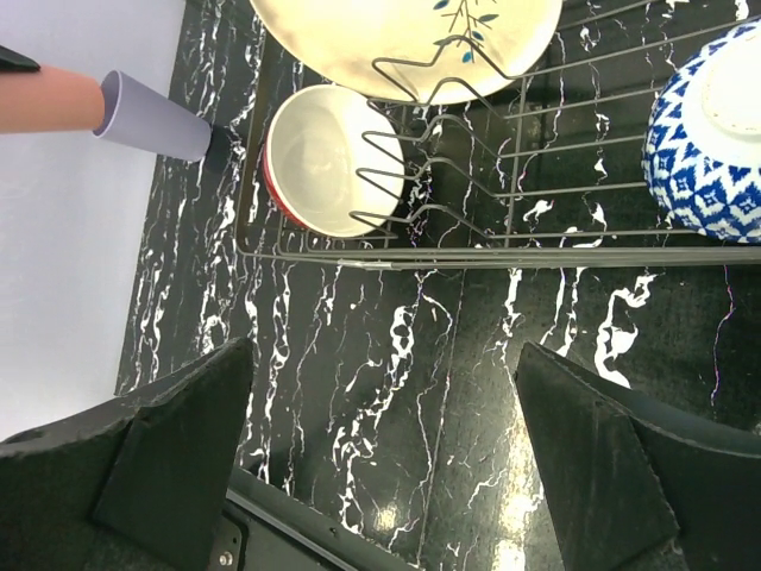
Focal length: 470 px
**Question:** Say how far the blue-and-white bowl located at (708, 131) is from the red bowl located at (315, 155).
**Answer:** 26.1 cm

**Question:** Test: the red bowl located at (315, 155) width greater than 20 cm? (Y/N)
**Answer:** N

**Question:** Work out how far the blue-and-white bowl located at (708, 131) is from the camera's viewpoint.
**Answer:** 21.9 cm

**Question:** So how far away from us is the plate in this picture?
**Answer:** 33.1 cm

